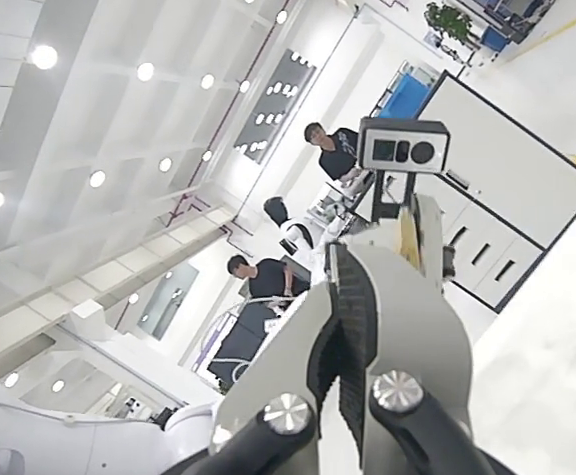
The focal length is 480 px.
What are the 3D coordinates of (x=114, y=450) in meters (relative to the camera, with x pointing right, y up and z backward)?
(-0.198, -0.243, -0.534)

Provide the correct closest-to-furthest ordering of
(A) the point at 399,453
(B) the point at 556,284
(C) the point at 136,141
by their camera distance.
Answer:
1. (A) the point at 399,453
2. (B) the point at 556,284
3. (C) the point at 136,141

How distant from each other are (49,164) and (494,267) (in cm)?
401.7

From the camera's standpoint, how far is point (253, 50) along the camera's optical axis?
6304 millimetres

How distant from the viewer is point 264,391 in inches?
3.71

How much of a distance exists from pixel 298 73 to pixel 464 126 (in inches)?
190.48

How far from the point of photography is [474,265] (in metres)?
1.863

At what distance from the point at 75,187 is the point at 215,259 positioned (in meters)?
1.884

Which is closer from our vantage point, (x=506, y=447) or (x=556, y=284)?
(x=506, y=447)

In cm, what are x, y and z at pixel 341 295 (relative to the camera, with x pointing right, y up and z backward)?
(1.4, -1.4, -11.9)

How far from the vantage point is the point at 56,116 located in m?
4.205

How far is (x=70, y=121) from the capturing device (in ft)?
14.319

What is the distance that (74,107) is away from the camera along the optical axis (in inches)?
169.96

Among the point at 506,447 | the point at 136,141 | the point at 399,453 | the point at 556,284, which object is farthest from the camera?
the point at 136,141

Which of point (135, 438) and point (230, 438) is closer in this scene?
point (230, 438)

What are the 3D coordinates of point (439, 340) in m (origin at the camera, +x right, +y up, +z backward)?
(0.032, -0.021, -0.097)

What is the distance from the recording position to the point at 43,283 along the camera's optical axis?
5.242 meters

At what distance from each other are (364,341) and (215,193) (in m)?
6.485

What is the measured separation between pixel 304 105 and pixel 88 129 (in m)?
2.750

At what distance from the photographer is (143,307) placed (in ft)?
20.171

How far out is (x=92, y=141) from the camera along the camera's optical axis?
477.4cm
